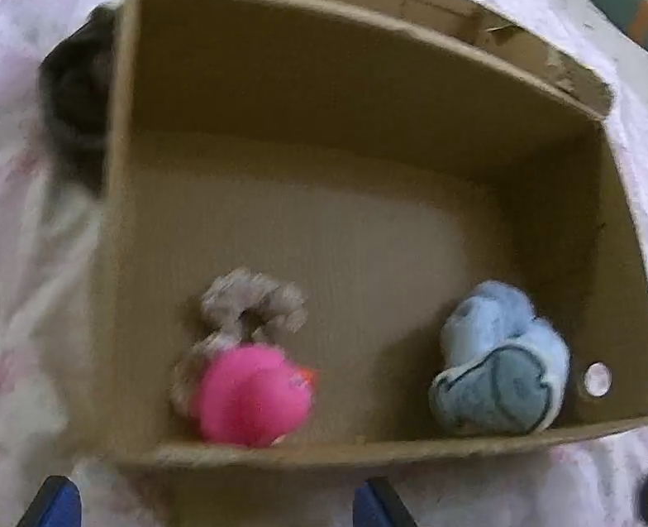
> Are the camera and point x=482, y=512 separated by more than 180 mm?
Yes
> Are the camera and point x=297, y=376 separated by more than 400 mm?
No
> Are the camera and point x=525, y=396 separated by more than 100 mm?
Yes
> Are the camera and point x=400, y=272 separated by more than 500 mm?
No
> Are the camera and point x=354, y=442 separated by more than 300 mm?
No
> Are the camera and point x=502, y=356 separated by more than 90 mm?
Yes
